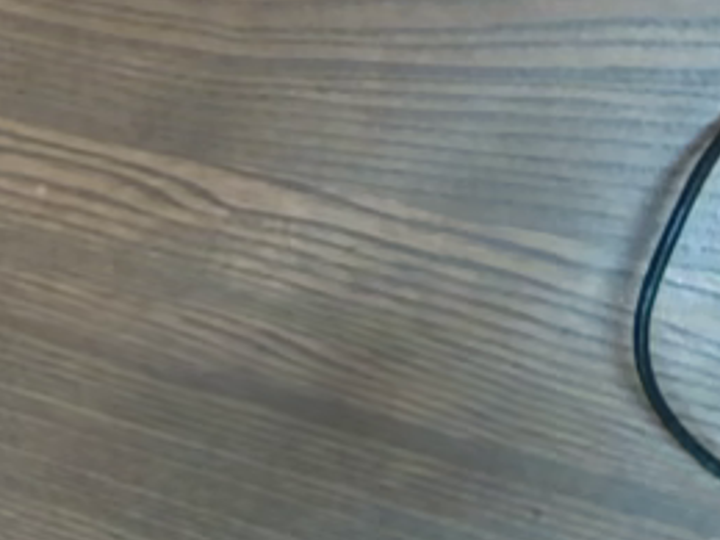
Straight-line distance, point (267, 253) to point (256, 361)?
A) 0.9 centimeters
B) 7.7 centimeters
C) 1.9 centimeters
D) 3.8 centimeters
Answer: D)
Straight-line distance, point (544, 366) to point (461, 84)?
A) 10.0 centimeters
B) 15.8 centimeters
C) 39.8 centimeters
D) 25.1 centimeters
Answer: A)
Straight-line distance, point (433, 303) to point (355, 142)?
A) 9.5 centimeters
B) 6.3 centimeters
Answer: B)
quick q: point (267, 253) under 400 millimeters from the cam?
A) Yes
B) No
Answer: A)
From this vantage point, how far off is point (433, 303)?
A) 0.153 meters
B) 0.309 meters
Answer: B)
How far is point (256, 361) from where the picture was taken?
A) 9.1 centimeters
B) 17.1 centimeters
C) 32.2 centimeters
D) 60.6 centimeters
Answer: C)
